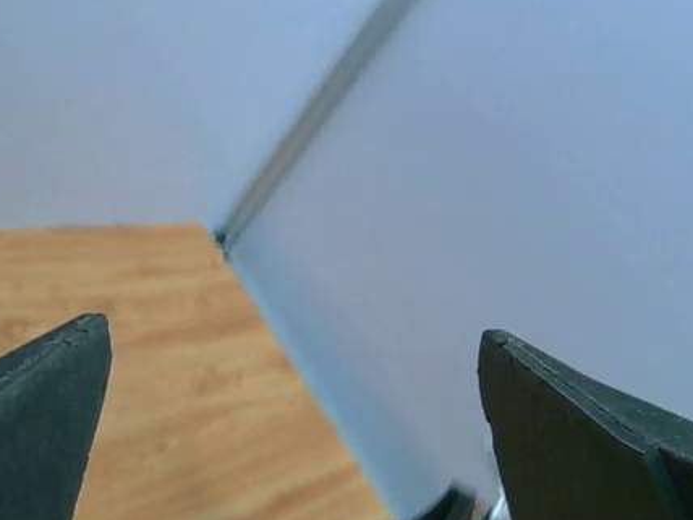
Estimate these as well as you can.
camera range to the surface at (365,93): 35.3 inches
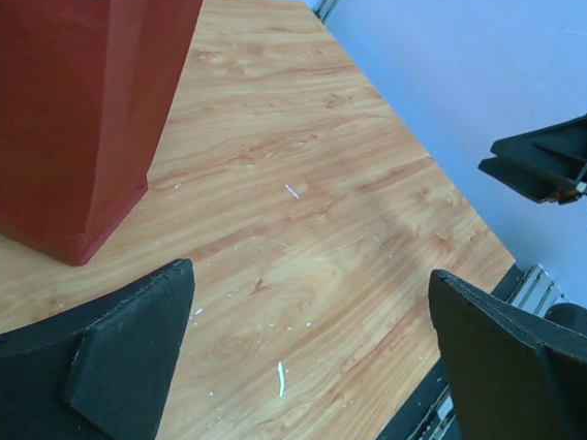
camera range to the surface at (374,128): 29.5 inches
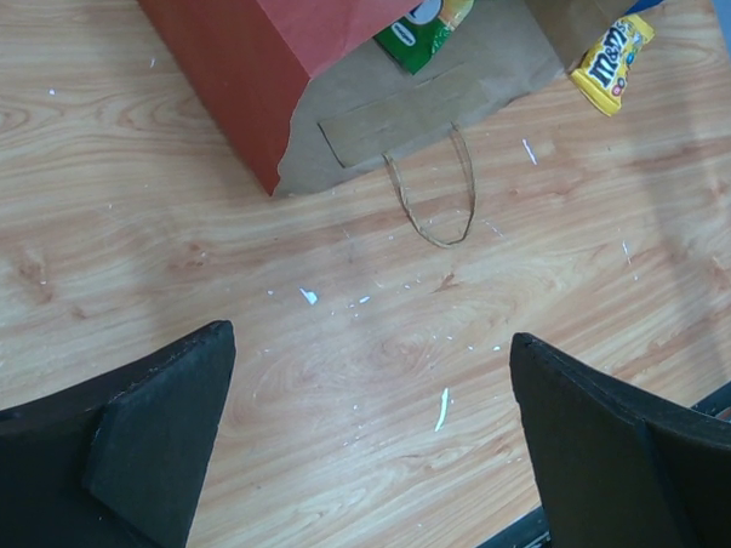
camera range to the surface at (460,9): 15.1 inches
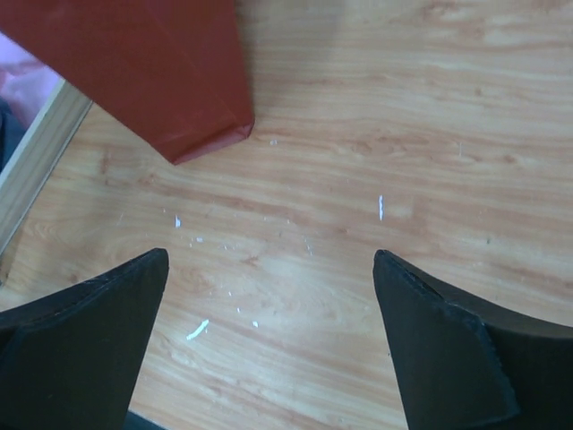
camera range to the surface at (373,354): 13.4 inches
